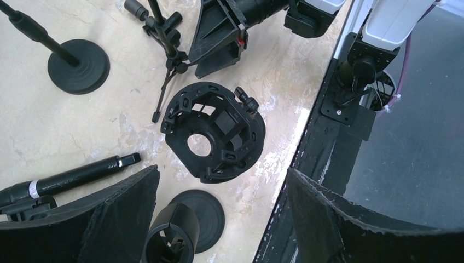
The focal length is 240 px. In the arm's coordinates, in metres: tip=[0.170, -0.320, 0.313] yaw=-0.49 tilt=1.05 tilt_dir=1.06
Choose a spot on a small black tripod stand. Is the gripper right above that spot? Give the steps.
Small black tripod stand: pixel (158, 27)
Going straight down, the gripper lands at: (223, 176)
Error right in the image: about -0.091 m
Error up in the image: about 0.201 m
Image right, in the arm's axes = (cos(yaw), sin(yaw)) = (cos(-0.49), sin(-0.49)) = (0.882, -0.471)
Image up, in the arm's axes = (-sin(yaw), cos(yaw)) = (0.471, 0.882)
Move = error right * image right + error up * image up = -0.091 * (0.882, -0.471) + 0.201 * (0.471, 0.882) = (0.014, 0.220) m
Target = tip + move = (0.170, -0.320) + (0.014, 0.220) = (0.184, -0.100) m
Distance to move = sqrt(0.014^2 + 0.220^2) = 0.220 m
Lined up (within 0.02 m)? 0.220 >= 0.02, so no
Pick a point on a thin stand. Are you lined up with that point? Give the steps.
Thin stand: pixel (77, 60)
Going straight down, the gripper lands at: (223, 176)
Error right in the image: about -0.276 m
Error up in the image: about 0.216 m
Image right, in the arm's axes = (cos(yaw), sin(yaw)) = (cos(-0.49), sin(-0.49)) = (0.882, -0.471)
Image up, in the arm's axes = (-sin(yaw), cos(yaw)) = (0.471, 0.882)
Move = error right * image right + error up * image up = -0.276 * (0.882, -0.471) + 0.216 * (0.471, 0.882) = (-0.142, 0.321) m
Target = tip + move = (0.170, -0.320) + (-0.142, 0.321) = (0.028, 0.001) m
Distance to move = sqrt((-0.142)^2 + 0.321^2) = 0.351 m
Lined up (within 0.02 m)? 0.351 >= 0.02, so no
